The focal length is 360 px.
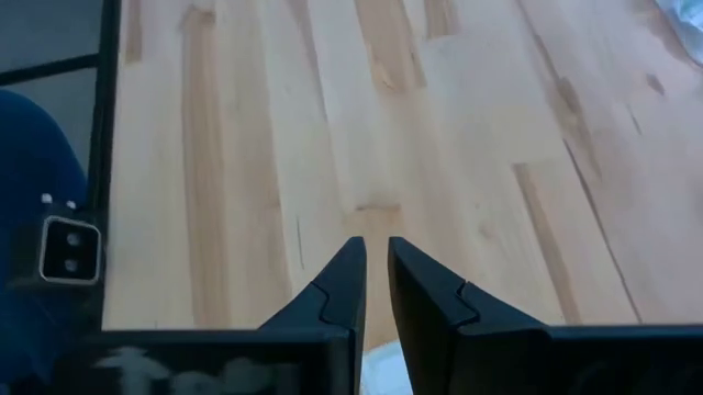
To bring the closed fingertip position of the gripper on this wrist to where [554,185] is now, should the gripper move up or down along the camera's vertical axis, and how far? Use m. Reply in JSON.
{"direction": "up", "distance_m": 0.025}

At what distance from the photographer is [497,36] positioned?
0.31 m

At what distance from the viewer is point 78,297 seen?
25.9 centimetres

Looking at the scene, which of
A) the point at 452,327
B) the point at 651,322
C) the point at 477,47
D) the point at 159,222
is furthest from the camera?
the point at 477,47

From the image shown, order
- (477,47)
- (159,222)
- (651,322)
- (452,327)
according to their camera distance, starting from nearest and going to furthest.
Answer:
(452,327)
(651,322)
(159,222)
(477,47)

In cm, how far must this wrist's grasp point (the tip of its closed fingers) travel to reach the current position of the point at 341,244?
15.3

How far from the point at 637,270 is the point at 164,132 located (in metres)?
0.37

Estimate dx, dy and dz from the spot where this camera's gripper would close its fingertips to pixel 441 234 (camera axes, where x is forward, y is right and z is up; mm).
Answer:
(147, 54, -9)

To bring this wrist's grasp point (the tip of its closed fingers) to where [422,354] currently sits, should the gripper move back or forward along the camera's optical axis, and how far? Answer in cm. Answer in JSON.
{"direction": "back", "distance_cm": 3.1}

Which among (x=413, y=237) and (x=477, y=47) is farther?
(x=477, y=47)

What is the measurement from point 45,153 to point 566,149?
42.8cm

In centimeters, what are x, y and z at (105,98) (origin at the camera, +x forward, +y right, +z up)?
(32.2, -22.1, 8.8)

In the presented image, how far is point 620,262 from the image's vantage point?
239 mm

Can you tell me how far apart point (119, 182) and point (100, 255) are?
0.06 m

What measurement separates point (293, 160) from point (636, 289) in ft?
0.84

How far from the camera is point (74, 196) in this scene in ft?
0.96

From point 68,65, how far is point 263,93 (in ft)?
0.66

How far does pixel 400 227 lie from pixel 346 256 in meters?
0.17

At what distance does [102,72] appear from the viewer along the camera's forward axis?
332 mm

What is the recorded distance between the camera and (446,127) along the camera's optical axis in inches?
11.13

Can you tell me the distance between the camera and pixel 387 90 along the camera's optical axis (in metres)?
0.30

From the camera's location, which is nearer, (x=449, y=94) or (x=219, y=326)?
(x=219, y=326)

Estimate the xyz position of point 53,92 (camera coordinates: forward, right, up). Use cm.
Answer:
(33.1, -27.7, 9.6)

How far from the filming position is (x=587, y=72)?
0.29 m

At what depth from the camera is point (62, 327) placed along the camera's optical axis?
256mm

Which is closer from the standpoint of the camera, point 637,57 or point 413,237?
point 413,237

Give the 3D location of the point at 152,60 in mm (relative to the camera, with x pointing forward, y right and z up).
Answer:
(332, -185, 126)
